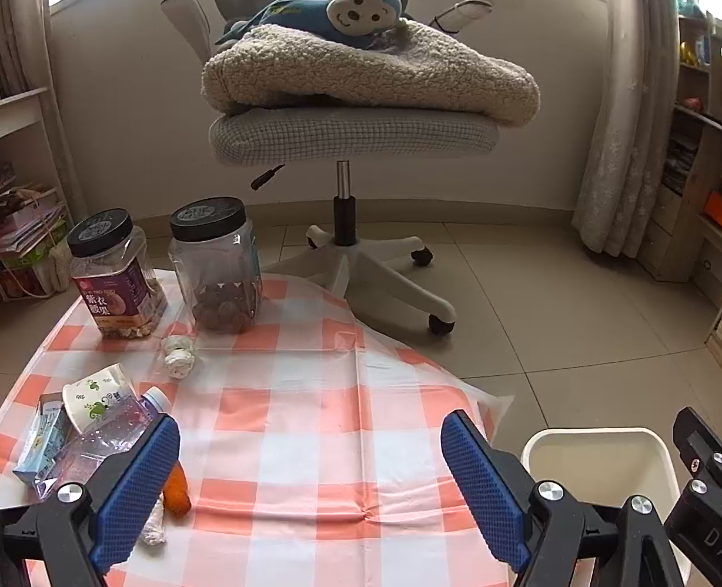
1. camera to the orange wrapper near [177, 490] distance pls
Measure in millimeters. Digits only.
257
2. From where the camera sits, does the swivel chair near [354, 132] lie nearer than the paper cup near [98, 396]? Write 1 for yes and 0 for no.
0
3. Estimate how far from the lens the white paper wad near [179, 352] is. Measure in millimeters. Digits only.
367
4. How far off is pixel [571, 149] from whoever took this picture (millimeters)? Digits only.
1203
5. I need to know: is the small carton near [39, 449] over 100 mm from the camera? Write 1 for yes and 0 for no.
1
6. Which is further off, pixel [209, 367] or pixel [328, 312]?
pixel [328, 312]
